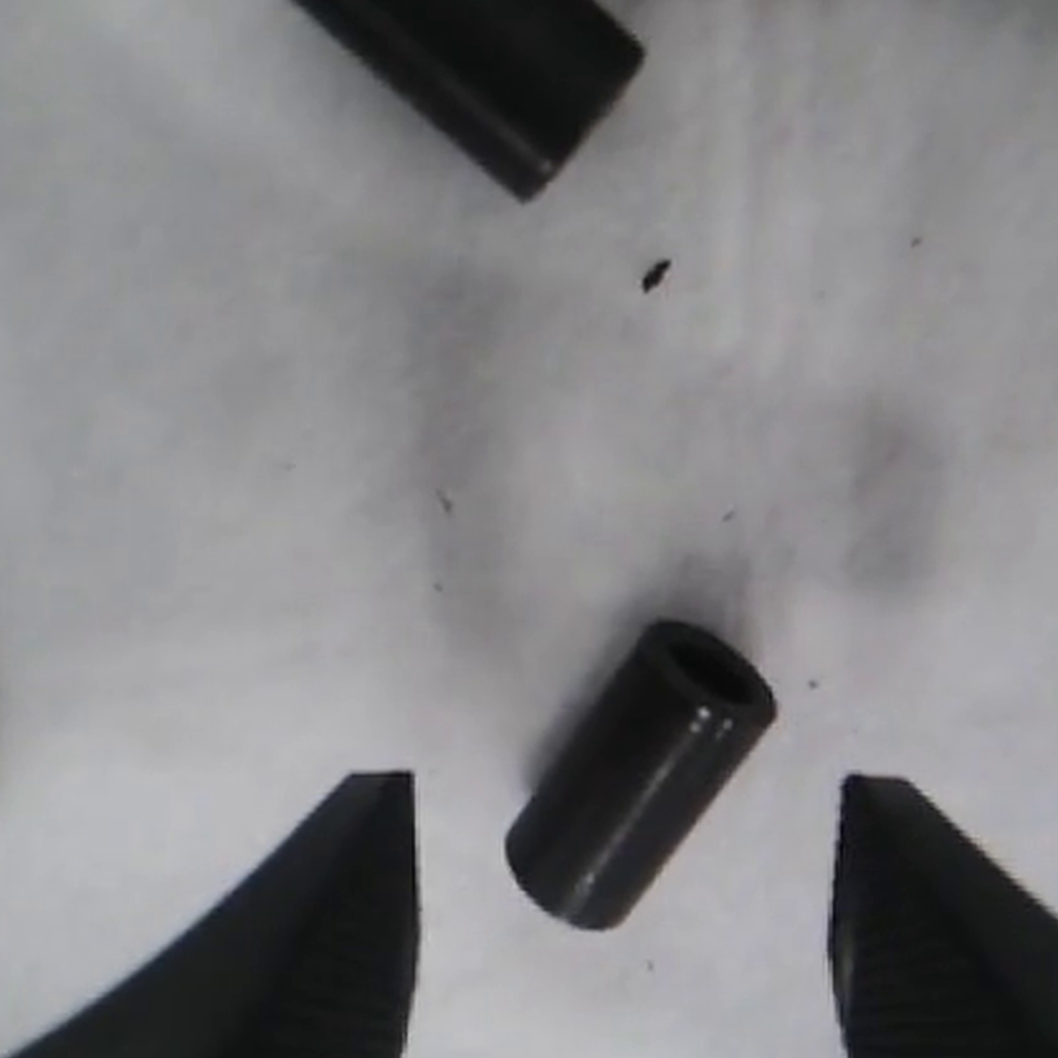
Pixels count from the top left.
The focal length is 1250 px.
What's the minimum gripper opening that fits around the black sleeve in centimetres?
It's about 1.8 cm across.
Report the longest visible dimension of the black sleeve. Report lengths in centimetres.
It's about 3.8 cm long.
